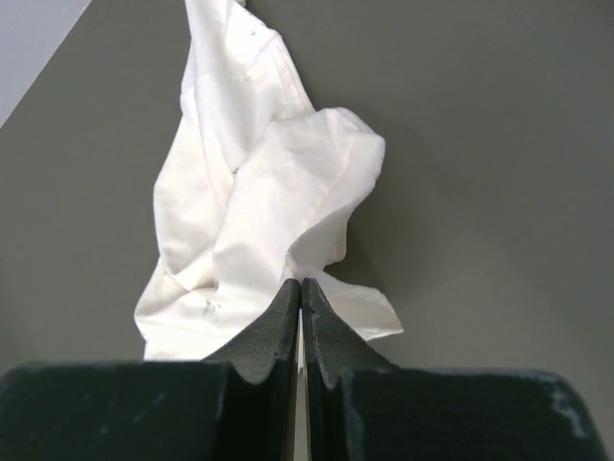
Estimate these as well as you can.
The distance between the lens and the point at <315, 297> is 12.0 cm.
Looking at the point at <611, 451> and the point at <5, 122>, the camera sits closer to the point at <611, 451>.
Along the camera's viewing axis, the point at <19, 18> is 47.9 cm out.
